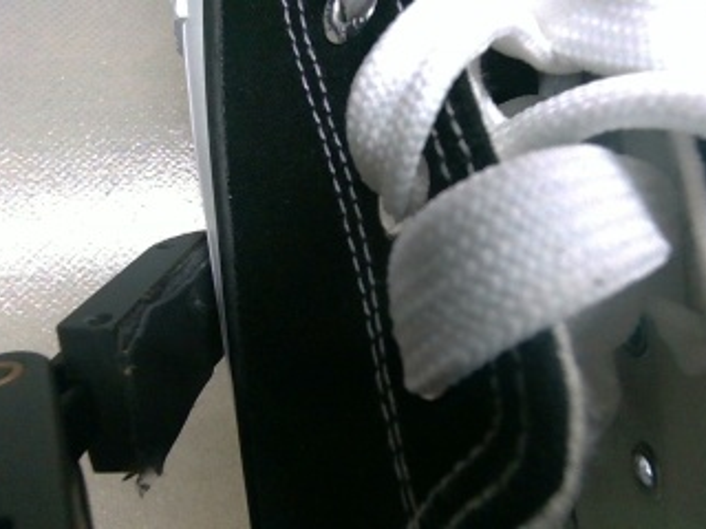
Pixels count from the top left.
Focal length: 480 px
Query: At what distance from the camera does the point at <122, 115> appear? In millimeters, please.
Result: 296 mm
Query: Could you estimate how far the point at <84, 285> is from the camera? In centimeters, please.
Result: 28.1 cm
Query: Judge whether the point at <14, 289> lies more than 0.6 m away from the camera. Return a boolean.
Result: false
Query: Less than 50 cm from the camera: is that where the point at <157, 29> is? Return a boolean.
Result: true
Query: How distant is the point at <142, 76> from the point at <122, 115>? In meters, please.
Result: 0.028 m
